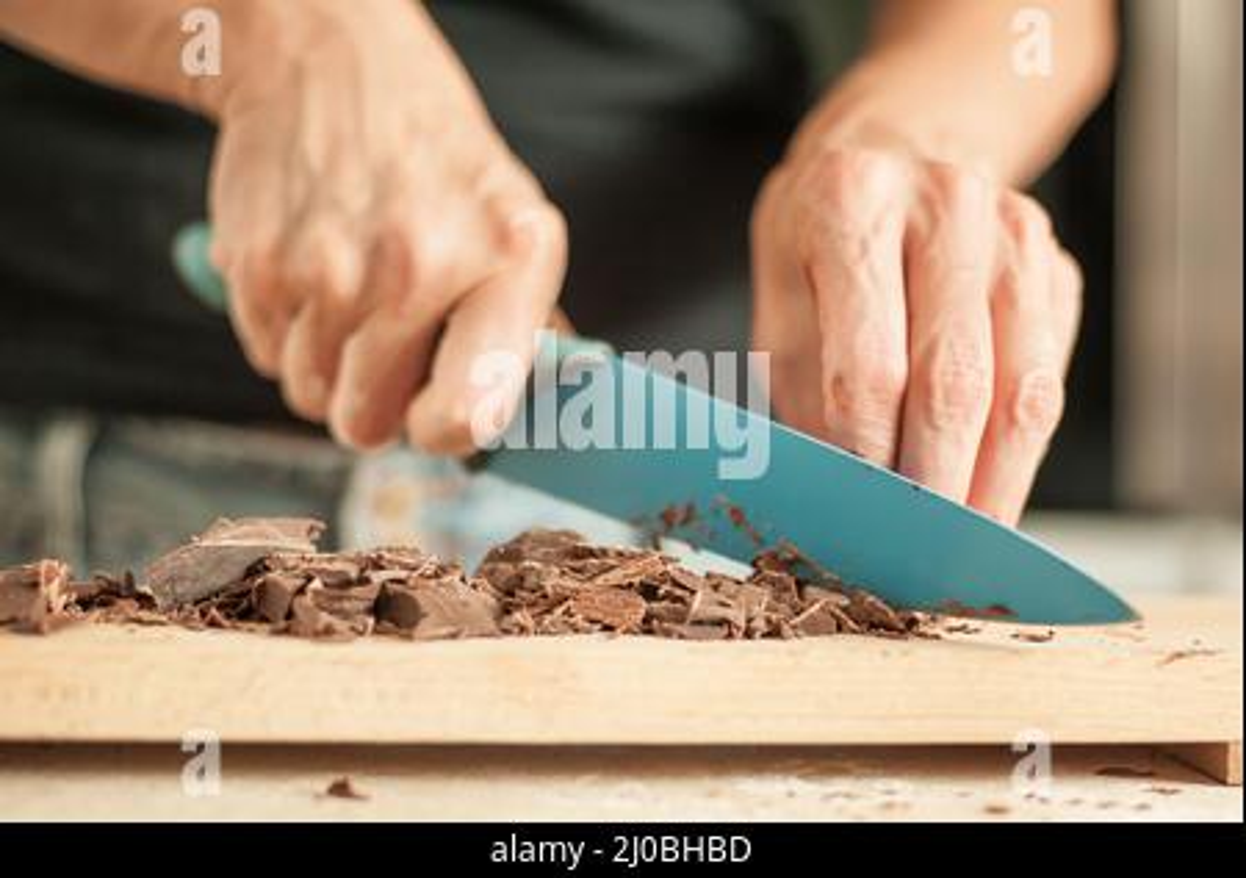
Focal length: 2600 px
In terms of distance to the camera, between the knife at 765,499 and the turquoise knife handle at 217,289 the larger belongs to the turquoise knife handle.
Looking through the camera, the spot at 1100,37 is about 86 centimetres away.
In the real scene, the knife at 765,499 and the turquoise knife handle at 217,289 are separated by 20 centimetres, point to point.
Comparing how far the spot at 67,95 and the chocolate chunk at 225,555 are from the camera, the nearer is the chocolate chunk at 225,555.
The scene depth at the spot at 48,513 is 83 centimetres.
From where the picture was taken, the spot at 402,272 is about 73 centimetres away.
